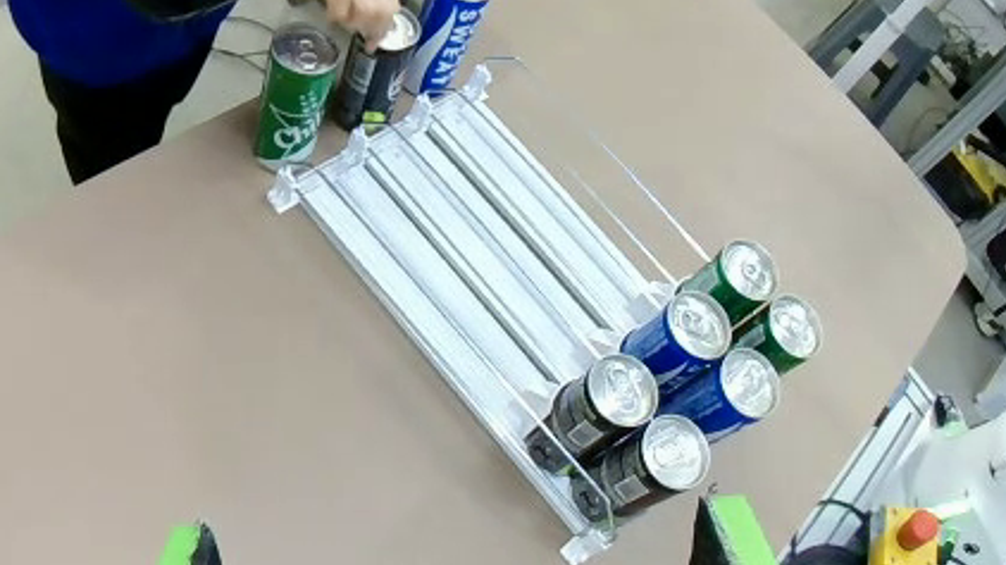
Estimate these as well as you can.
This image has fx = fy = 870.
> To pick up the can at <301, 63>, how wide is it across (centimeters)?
4.8 cm
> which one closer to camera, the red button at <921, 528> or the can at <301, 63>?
The can
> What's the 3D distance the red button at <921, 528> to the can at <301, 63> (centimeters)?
77.2 cm
